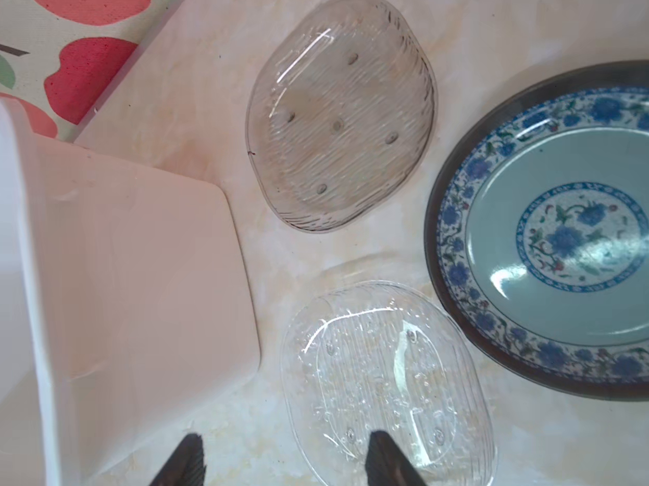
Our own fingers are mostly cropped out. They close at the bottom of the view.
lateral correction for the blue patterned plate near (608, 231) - right
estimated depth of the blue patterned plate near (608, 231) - 179 millimeters
